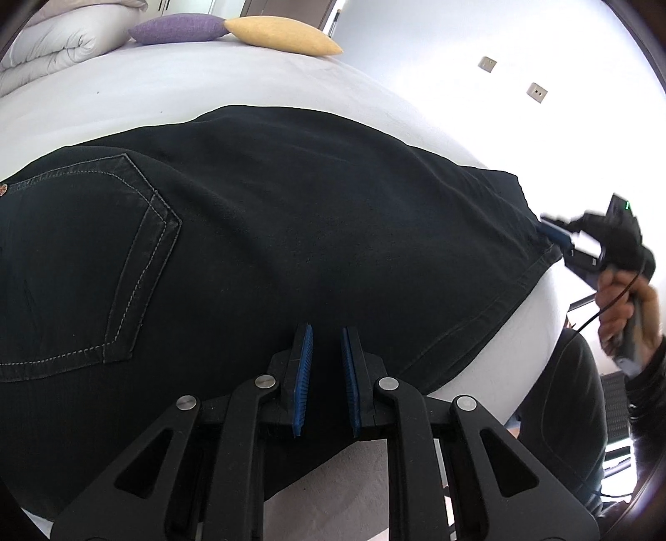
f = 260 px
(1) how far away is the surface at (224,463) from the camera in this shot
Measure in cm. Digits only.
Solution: 4.3
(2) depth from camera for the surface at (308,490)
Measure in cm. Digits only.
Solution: 8.4
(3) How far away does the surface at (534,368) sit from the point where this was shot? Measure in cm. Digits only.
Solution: 17.4
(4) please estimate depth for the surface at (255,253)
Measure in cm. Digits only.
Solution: 12.7
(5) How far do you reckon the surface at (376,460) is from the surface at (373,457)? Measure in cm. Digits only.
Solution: 0.3
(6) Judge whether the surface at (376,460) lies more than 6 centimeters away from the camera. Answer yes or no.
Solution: yes
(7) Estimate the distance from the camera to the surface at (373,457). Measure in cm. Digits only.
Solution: 10.2
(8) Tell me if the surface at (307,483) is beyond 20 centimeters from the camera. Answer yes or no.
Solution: no
